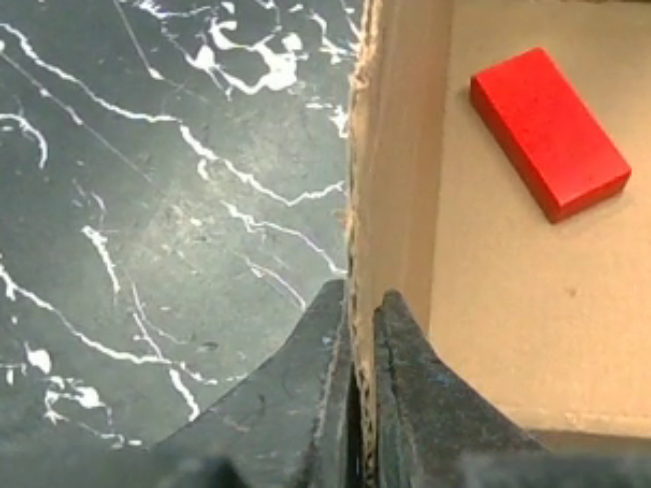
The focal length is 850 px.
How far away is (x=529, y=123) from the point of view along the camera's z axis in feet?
0.910

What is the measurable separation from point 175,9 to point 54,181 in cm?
8.2

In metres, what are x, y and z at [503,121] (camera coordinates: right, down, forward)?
(0.060, -0.041, 0.279)

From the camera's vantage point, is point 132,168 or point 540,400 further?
point 132,168

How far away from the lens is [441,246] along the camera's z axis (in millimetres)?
277

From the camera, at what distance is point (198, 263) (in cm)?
29.8

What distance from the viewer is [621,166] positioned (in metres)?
0.269

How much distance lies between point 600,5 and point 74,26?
0.204m

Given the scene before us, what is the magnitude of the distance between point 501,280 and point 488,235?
1.6cm

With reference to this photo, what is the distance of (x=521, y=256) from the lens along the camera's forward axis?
27.5 cm

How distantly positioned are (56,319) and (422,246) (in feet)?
0.426

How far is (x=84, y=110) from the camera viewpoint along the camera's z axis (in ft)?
1.051

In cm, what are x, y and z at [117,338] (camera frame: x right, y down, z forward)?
(-7.0, 3.2, 29.2)

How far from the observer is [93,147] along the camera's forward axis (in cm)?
31.5

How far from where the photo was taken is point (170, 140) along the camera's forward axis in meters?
0.313

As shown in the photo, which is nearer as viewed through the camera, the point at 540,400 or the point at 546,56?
the point at 540,400

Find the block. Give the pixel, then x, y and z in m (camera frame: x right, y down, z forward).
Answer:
[551, 132], at (0.075, -0.037, 0.276)

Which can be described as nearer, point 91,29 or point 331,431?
point 331,431
